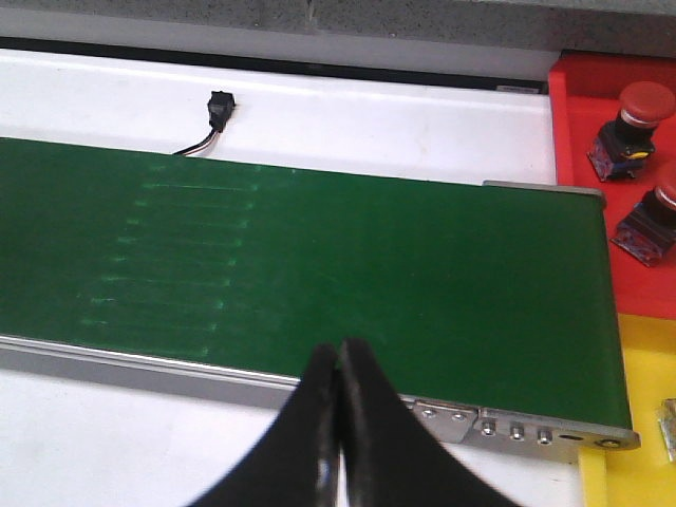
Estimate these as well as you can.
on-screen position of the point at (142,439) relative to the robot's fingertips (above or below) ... below
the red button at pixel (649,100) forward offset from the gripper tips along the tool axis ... 294 mm
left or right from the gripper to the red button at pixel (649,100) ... right
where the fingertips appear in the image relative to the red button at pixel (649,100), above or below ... below
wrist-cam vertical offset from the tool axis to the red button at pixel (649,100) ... 33 mm up
